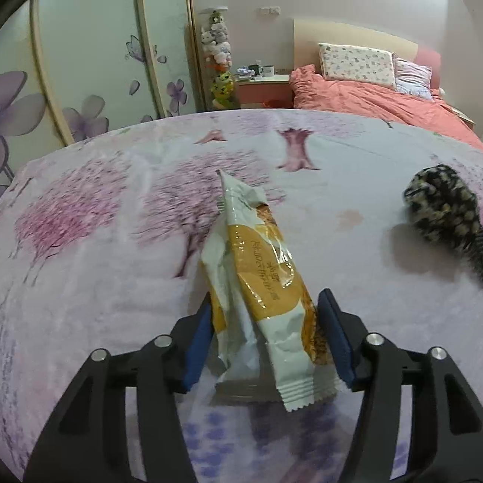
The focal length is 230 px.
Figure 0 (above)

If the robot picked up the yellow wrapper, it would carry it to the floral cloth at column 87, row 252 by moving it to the left in the frame.
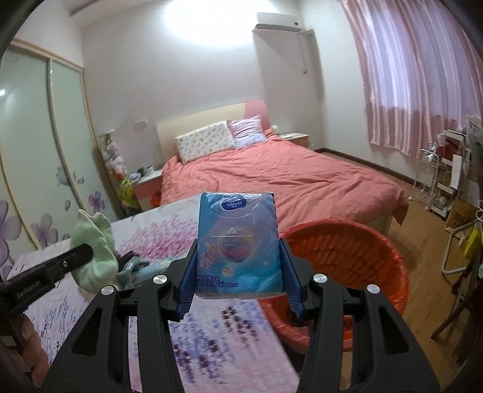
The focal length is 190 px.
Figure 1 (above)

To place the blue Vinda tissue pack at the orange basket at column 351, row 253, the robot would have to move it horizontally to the right in the image.
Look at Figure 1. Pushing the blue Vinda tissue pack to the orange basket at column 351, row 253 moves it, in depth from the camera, farther
